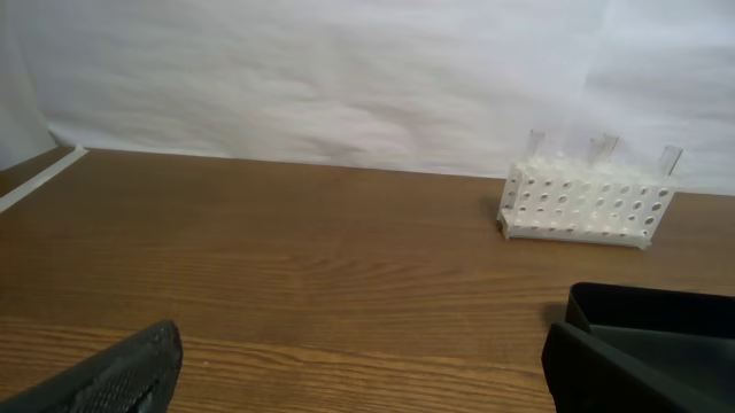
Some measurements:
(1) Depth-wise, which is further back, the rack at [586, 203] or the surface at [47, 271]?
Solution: The rack at [586, 203].
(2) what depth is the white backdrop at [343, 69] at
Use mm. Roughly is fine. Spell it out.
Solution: Five hundred sixty-six millimetres.
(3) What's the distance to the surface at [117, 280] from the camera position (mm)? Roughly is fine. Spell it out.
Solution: Three hundred sixty-nine millimetres.
